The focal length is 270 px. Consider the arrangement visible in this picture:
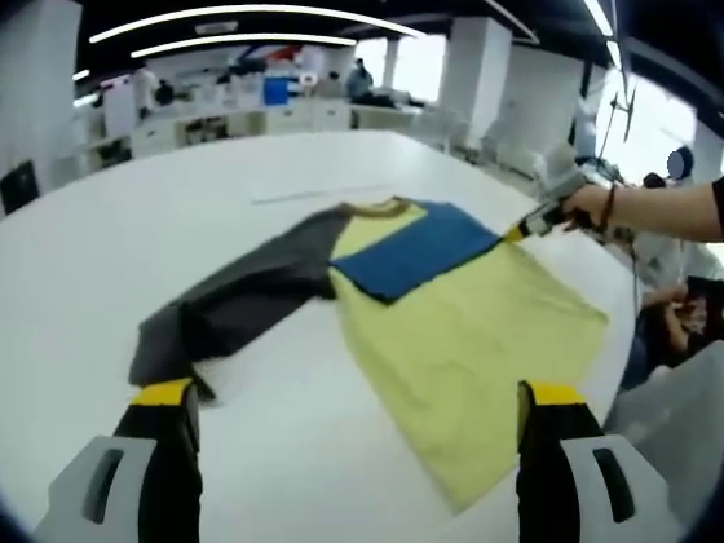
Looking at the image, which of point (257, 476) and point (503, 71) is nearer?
point (257, 476)

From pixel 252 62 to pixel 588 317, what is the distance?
6808 mm

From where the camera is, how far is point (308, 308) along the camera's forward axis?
0.274 metres

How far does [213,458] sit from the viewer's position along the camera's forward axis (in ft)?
0.467

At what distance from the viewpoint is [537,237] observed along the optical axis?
48.3cm

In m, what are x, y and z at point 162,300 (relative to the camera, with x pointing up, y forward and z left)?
(-0.033, 0.248, 0.224)

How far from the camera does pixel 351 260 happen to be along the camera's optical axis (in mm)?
334

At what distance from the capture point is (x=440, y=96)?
3.917m

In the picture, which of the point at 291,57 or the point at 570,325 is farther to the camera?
the point at 291,57

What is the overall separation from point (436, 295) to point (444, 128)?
8.687 ft

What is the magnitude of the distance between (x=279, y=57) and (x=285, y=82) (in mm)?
4302

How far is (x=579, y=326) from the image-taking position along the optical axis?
288 mm

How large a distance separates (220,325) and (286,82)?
2.453m

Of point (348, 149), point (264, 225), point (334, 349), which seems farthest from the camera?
point (348, 149)

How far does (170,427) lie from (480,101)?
4.637m

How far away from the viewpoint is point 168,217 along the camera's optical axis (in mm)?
384

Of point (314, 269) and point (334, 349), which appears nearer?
point (334, 349)

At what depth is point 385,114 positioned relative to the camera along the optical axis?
2716 mm

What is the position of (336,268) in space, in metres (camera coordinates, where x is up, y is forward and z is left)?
(0.004, 0.321, 0.029)

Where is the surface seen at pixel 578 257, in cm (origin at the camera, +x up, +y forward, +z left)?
(2.7, 44.6, -45.6)

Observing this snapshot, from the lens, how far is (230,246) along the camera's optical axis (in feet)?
1.117

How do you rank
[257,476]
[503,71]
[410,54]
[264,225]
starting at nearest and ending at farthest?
[257,476] → [264,225] → [503,71] → [410,54]

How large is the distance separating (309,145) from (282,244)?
23.17 inches
